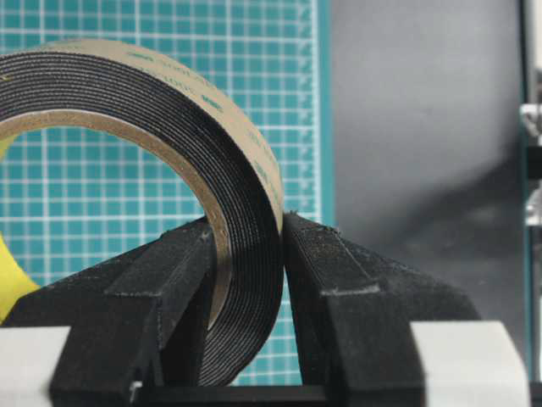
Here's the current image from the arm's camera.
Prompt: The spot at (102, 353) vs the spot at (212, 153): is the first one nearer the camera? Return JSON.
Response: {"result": true}

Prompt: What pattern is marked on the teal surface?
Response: A grid of white lines

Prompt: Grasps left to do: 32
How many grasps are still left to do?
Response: There are 32 grasps left to do.

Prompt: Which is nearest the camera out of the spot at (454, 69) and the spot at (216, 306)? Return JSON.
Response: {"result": "spot at (216, 306)"}

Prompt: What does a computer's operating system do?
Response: It manages the computer's hardware and lets other programs run.

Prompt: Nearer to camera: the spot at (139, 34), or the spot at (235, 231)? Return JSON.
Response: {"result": "spot at (235, 231)"}

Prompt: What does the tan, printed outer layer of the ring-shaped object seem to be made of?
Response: Paper

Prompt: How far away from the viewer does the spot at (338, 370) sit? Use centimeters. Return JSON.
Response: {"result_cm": 7.4}

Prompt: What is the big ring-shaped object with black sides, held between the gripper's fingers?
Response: A roll of tape

